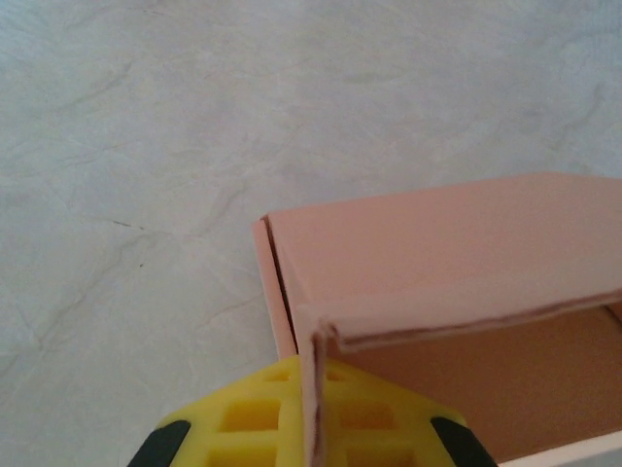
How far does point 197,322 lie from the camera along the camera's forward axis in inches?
6.94

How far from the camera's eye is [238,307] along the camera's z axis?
0.181 meters

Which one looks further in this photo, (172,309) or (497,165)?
(497,165)

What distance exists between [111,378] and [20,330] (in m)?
0.050

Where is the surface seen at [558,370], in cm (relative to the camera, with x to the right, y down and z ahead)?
(7.8, 4.2, 11.6)

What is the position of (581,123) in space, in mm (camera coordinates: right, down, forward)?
(193, -78, 263)

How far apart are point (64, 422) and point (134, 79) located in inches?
8.53

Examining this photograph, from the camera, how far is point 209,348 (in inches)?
6.70

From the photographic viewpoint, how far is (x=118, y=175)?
21.9 centimetres

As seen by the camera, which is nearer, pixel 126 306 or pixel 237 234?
pixel 126 306

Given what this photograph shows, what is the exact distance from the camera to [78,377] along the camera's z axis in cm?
16.1

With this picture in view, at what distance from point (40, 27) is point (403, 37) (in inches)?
11.17

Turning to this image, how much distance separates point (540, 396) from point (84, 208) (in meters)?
0.220

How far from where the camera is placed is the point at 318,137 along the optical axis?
24.2cm

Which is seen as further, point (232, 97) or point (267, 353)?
point (232, 97)

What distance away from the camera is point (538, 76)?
0.951 feet

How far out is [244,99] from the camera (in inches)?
10.16
